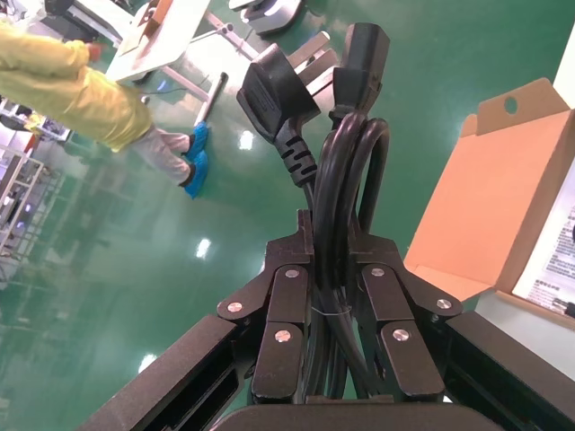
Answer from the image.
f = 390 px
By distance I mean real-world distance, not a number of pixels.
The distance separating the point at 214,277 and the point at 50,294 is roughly one hundred ninety-six centimetres.
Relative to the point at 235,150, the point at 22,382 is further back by sixty-one centimetres.
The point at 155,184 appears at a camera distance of two hundred seventy-nine centimetres.
